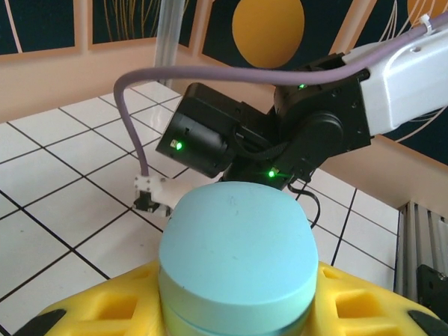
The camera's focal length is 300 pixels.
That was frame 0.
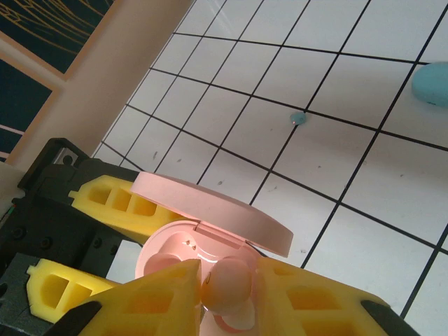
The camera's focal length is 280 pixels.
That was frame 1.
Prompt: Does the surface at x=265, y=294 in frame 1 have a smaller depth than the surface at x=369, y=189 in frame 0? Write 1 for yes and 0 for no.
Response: 1

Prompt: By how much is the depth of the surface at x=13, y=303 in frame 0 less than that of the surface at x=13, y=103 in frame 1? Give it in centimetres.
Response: 23.5 centimetres.

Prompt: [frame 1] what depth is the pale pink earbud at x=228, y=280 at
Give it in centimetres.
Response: 9.2 centimetres.

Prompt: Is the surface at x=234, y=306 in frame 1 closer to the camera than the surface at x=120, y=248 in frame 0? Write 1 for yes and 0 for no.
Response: 1

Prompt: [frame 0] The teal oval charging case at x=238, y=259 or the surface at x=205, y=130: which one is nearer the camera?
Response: The teal oval charging case at x=238, y=259.

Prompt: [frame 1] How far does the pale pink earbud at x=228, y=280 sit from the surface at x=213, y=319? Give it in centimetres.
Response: 2.3 centimetres.

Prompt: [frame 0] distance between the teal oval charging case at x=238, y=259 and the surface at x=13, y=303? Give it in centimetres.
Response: 34.9 centimetres.

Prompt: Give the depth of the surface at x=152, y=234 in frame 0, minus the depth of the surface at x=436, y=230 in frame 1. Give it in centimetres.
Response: 15.3 centimetres.

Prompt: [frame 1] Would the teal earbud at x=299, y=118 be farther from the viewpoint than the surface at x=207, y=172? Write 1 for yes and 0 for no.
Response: 0

